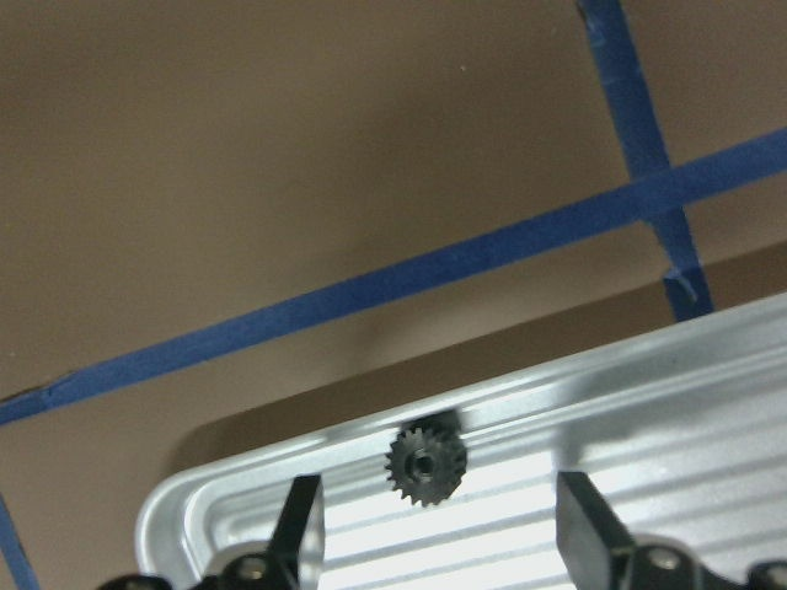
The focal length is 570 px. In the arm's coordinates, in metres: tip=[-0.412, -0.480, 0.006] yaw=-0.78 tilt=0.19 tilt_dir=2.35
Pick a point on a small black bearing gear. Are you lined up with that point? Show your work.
Small black bearing gear: at (427, 457)
Going straight down, the gripper lands at: (439, 504)
Gap right in the image ≈ -0.003 m
Gap up in the image ≈ 0.014 m
Image right, in the arm's axes = (cos(yaw), sin(yaw)) = (cos(-0.78), sin(-0.78)) = (0.711, -0.703)
Image up, in the arm's axes = (-sin(yaw), cos(yaw)) = (0.703, 0.711)
Move = gap right * image right + gap up * image up = -0.003 * (0.711, -0.703) + 0.014 * (0.703, 0.711) = (0.008, 0.012) m
Goal = tip + move = (-0.412, -0.480) + (0.008, 0.012) = (-0.404, -0.468) m
Distance to move = sqrt(0.008^2 + 0.012^2) = 0.014 m
Lined up (within 0.02 m)? 0.014 < 0.02, so yes
